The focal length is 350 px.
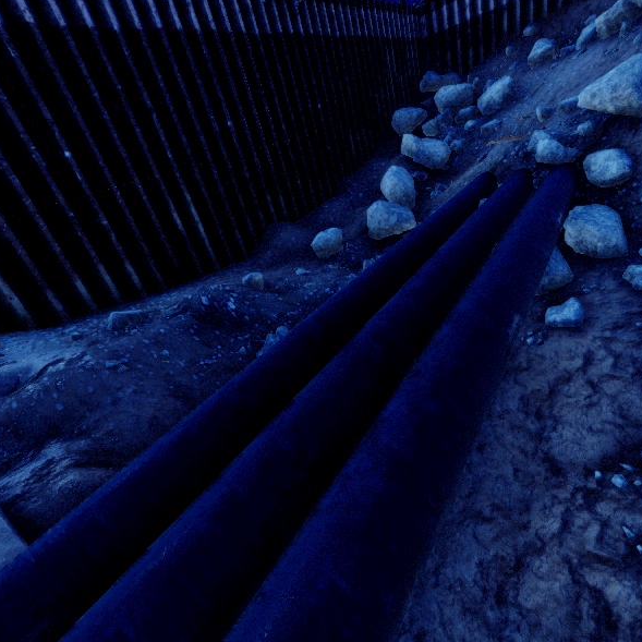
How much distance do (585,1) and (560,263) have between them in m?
15.0

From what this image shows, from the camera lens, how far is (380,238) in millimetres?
9596

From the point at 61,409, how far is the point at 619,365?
21.8 feet

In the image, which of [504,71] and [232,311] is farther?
[504,71]

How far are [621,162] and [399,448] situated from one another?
7.78 metres

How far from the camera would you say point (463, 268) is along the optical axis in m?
4.59

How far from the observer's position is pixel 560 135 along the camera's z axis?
7972mm

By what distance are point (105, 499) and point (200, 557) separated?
987 mm

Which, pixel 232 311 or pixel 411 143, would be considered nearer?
pixel 232 311

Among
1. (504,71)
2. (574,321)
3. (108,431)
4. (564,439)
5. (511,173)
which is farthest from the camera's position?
(504,71)

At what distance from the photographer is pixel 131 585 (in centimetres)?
192

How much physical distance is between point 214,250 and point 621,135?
948 cm

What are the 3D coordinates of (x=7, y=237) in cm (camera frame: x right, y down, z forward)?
(-539, -145, 603)

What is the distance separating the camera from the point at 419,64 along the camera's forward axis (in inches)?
657

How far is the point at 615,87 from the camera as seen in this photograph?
21.9 feet

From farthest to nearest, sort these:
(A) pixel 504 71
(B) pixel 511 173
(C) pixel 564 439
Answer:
1. (A) pixel 504 71
2. (B) pixel 511 173
3. (C) pixel 564 439

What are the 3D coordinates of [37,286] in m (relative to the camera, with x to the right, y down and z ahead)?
(-5.19, -0.65, 6.45)

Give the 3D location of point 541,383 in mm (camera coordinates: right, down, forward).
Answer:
(2715, 758, 4283)

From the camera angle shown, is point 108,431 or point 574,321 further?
point 574,321

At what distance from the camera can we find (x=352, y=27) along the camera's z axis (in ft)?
40.7

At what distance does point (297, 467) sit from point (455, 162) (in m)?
12.4

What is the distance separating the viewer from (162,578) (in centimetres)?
193

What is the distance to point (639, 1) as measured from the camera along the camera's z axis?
9.43 metres
